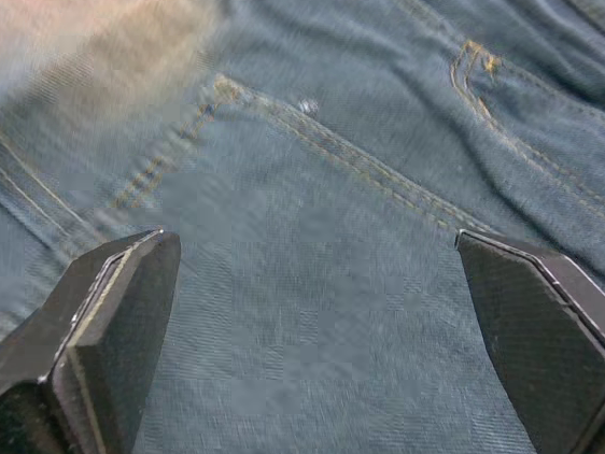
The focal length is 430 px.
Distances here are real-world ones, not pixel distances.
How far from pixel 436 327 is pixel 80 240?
6.55 inches

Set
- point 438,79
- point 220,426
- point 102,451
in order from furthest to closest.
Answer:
1. point 438,79
2. point 220,426
3. point 102,451

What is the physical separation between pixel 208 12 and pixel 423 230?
186 millimetres

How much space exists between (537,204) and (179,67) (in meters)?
0.205

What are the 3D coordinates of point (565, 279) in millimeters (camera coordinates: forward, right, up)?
(71, 45, -9)

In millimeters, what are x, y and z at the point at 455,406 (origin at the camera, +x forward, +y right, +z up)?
(172, 62, -73)

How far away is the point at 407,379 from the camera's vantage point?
0.572 feet

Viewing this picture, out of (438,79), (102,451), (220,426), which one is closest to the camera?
(102,451)

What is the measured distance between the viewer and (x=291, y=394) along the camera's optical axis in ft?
0.566

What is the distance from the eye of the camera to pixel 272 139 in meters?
0.218

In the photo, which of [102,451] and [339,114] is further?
[339,114]

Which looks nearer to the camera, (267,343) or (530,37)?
(267,343)

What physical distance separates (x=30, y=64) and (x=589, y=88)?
0.321m

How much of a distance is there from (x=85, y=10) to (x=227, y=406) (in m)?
0.251

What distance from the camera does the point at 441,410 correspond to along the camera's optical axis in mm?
171

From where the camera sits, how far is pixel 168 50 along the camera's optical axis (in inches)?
9.70

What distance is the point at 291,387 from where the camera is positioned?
17.3cm

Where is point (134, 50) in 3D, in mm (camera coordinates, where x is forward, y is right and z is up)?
(247, -100, 105)

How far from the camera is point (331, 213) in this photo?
0.200 m

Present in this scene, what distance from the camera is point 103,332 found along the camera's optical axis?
2.40 inches

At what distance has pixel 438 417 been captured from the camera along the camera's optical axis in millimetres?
170

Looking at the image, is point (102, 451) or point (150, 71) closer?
point (102, 451)

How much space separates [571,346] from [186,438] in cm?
14.6
